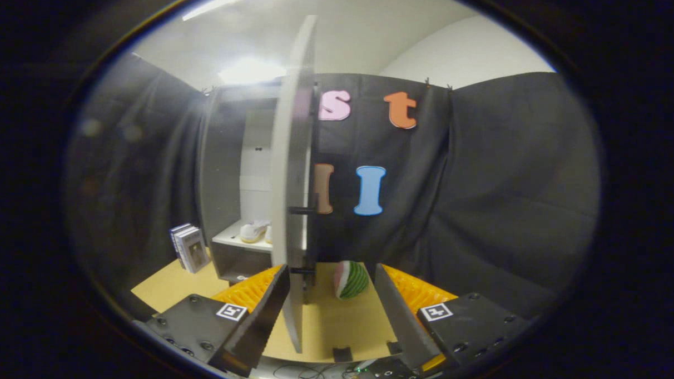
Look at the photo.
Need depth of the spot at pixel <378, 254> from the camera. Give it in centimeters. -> 105.5 cm.
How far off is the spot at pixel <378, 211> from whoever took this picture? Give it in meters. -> 1.005 m.
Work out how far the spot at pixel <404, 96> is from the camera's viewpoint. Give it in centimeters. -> 86.6 cm.
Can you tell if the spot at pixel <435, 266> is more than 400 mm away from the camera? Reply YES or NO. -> YES.
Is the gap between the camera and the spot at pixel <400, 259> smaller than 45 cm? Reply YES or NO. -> NO.
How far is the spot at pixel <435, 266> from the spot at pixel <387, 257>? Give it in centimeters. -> 31.9 cm.
